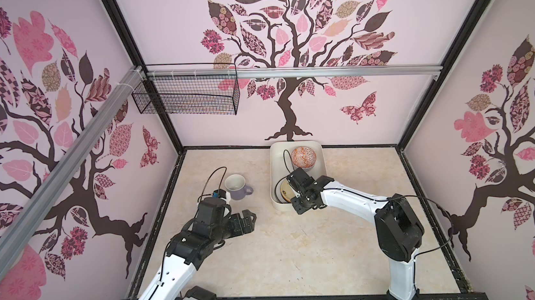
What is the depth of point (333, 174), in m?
1.132
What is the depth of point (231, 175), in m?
1.010
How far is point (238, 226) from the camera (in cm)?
67.6
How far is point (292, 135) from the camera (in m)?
1.222
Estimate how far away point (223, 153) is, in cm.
122.0
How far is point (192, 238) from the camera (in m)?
0.529
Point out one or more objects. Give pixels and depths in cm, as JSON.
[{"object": "lavender ceramic mug", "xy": [236, 185], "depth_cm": 105.1}]
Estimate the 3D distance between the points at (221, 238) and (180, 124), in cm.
91.5
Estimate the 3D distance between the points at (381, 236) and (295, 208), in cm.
35.8
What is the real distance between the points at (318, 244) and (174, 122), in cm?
88.1
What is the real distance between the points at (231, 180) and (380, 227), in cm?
66.2
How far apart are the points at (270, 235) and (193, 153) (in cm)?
60.6
